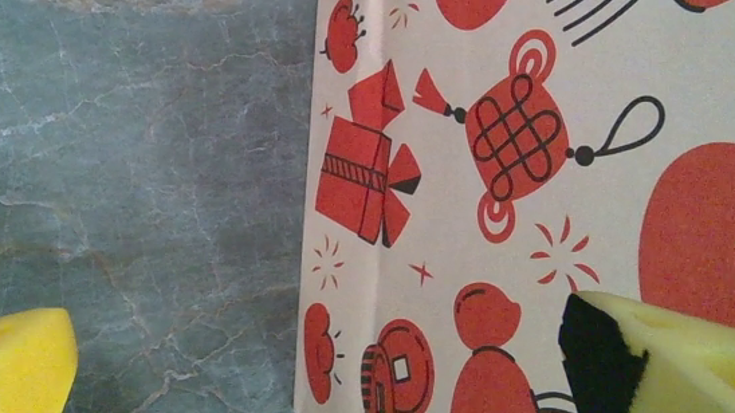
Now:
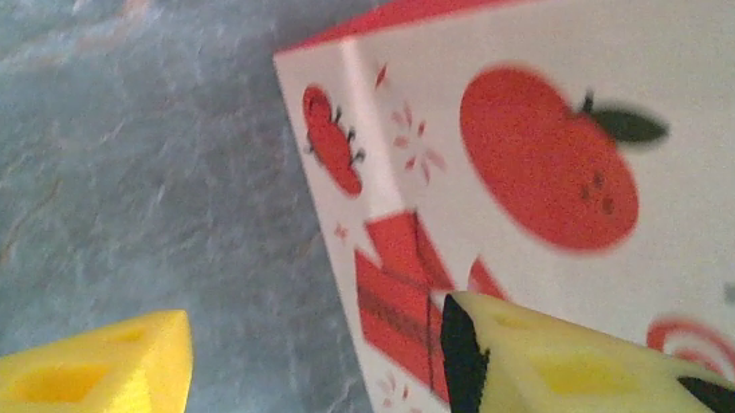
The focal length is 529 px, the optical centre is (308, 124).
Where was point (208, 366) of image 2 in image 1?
[268, 242]
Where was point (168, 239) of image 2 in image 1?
[248, 142]
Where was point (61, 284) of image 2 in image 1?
[178, 159]
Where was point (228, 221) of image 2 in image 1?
[288, 139]
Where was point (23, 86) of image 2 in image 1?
[169, 23]
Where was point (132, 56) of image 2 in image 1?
[235, 16]
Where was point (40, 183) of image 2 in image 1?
[173, 87]
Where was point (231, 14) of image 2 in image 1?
out of view
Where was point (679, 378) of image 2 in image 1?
on the gripper
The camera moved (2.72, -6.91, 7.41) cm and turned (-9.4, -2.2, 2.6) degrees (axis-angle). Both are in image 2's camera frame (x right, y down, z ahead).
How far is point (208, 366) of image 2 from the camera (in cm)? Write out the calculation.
Same point in image 1: (268, 242)
Lens distortion: small
Corrected for the turn = (268, 242) rotated by (9.4, 2.2, -2.6) degrees = (292, 154)
Shift in y = 154 - 366 = -212 px
Pixels from centre = 154 - 124 = 30 px
Depth = (focal length × move down - pixels from centre × move ahead) / shift = (529 × (-6.91) - 30 × 7.41) / (-212) = (-3655.39 - 222.3) / (-212) = -3877.69 / (-212) = 18.3 cm
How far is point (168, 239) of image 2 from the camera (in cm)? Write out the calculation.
Same point in image 1: (248, 142)
Lens distortion: small
Corrected for the turn = (248, 142) rotated by (9.4, 2.2, -2.6) degrees = (267, 57)
Shift in y = 57 - 239 = -182 px
Pixels from centre = 57 - 124 = -67 px
Depth = (focal length × move down - pixels from centre × move ahead) / shift = (529 × (-6.91) - (-67) × 7.41) / (-182) = (-3655.39 - (-496.47)) / (-182) = -3158.92 / (-182) = 17.4 cm
